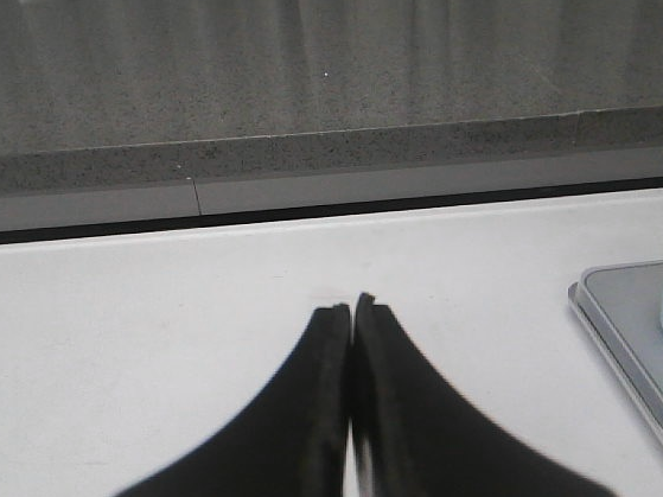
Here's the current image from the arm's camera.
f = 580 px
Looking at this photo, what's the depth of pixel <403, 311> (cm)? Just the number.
47

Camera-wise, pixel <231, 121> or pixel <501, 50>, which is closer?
pixel <231, 121>

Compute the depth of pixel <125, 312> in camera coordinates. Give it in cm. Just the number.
49

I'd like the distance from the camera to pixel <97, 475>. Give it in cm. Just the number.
37

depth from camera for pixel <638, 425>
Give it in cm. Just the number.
38

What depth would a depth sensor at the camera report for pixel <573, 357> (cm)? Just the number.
42

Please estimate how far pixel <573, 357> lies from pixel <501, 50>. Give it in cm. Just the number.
43

